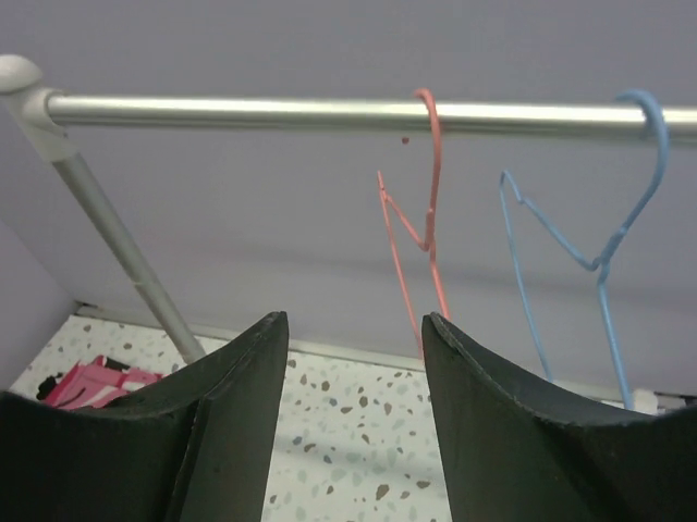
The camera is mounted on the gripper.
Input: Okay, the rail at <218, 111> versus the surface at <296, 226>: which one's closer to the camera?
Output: rail at <218, 111>
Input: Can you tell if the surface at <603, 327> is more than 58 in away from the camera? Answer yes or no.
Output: No
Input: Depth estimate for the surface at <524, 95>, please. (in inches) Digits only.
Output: 15.4
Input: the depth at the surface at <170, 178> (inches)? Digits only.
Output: 23.2
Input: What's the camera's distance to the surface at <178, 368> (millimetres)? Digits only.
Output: 773
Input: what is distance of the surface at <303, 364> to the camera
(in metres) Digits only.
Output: 0.754
